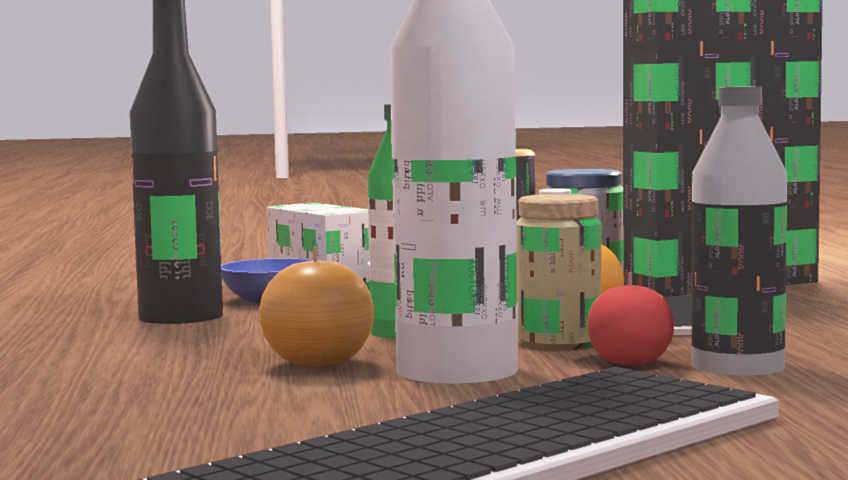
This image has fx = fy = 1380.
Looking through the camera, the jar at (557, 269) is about 105.1cm away.
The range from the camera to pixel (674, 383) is 86.7cm.
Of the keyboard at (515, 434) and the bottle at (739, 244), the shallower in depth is the keyboard.
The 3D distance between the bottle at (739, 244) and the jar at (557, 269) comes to 15.3cm.
